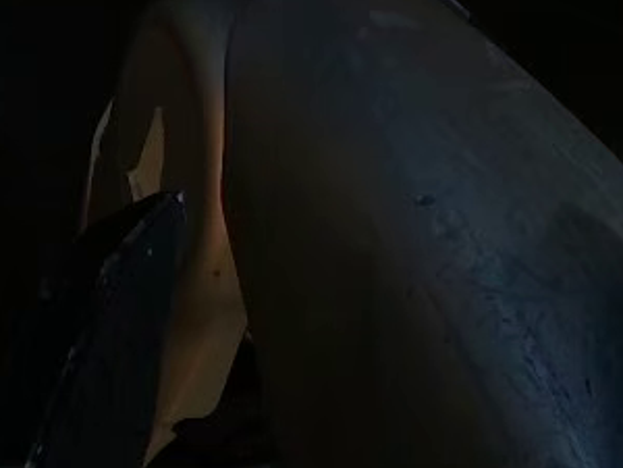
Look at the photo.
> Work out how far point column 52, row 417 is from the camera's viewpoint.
7.4 cm.
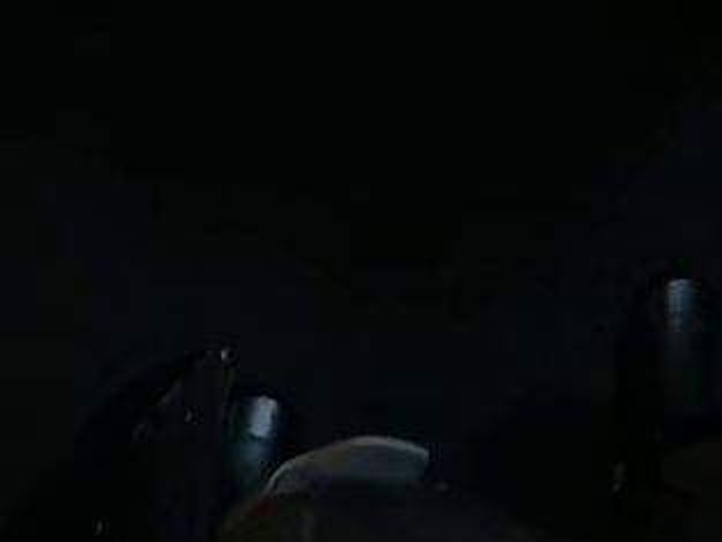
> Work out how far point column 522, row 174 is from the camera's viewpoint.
72.9 cm.
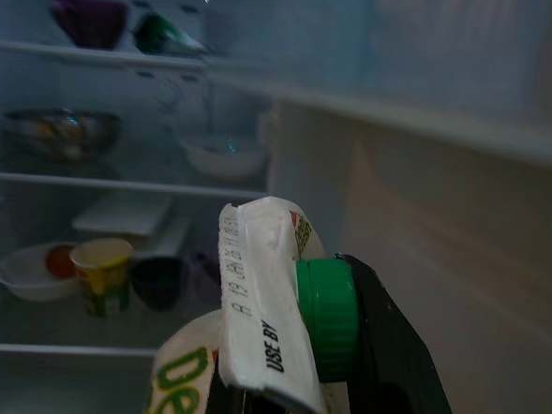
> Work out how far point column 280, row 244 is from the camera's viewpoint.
8.5 cm.
